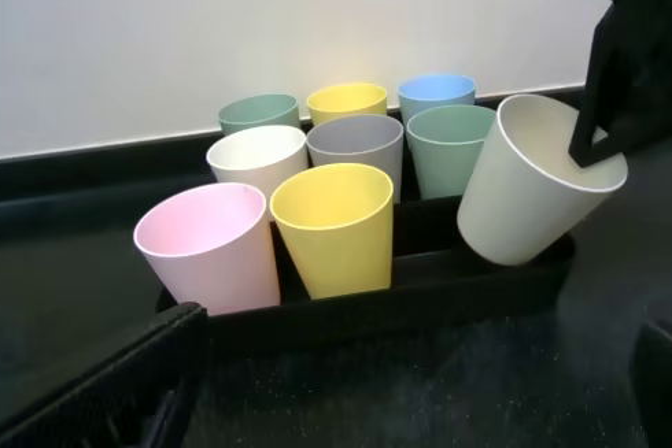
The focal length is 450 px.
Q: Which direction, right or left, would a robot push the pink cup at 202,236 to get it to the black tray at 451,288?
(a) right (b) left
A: a
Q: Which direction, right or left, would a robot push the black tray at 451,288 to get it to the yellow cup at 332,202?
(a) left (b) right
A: a
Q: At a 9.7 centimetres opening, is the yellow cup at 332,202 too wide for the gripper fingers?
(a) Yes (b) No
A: b
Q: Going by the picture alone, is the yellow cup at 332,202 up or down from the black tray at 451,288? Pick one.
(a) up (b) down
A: a
